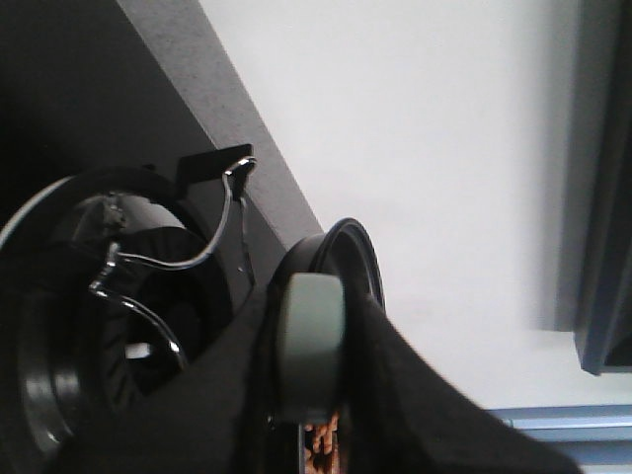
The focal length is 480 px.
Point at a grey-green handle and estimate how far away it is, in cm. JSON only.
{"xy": [309, 336], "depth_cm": 10.3}
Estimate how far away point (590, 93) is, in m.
0.42
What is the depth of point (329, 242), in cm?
19.7
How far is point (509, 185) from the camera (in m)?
0.52
